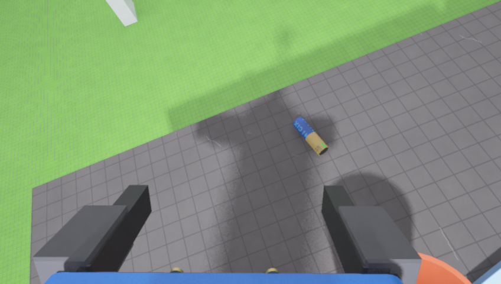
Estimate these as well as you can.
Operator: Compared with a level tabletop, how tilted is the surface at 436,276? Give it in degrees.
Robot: roughly 84°
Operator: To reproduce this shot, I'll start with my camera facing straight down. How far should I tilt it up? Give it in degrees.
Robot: roughly 27°
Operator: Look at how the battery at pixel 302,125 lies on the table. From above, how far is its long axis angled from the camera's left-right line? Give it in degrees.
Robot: roughly 57°
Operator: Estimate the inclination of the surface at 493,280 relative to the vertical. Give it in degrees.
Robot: roughly 89°
